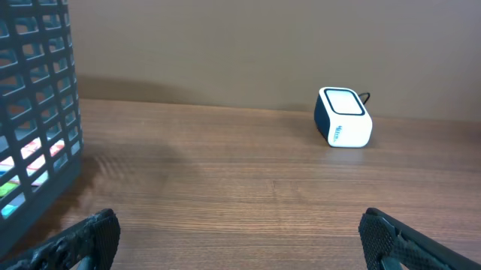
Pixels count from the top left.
the basket at (40, 128) along-axis offset from the gripper tips (m) ... 0.168
the basket at (40, 128) left/right of gripper ... left
